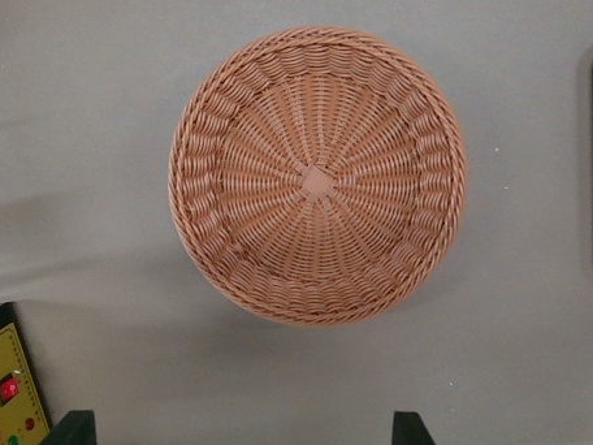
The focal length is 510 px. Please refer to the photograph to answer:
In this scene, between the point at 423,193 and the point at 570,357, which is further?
the point at 570,357

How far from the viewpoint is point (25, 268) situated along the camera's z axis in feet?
1.887

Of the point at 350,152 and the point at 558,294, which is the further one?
the point at 558,294

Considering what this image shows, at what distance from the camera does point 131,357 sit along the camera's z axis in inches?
23.28

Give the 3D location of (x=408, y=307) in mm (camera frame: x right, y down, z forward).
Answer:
(129, 98, 578)

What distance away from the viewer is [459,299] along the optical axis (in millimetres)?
575

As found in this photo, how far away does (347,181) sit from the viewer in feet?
1.772

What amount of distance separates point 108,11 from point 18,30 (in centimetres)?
9.8

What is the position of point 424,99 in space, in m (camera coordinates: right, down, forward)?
(0.122, -0.117, 0.492)

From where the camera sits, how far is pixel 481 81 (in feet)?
1.760

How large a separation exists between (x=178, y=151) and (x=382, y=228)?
0.746 ft

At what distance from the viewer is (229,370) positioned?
593 millimetres

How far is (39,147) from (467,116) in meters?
0.463

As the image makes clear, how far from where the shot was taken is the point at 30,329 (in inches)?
23.11

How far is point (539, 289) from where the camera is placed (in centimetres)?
57.2

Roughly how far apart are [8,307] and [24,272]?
45 mm

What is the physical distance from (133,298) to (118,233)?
78 millimetres

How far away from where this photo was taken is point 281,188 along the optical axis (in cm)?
54.5

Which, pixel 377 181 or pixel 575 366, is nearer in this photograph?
pixel 377 181

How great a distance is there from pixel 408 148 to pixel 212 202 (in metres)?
0.213

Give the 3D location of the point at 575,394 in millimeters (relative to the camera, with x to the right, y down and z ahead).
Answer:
(333, 206, 593)
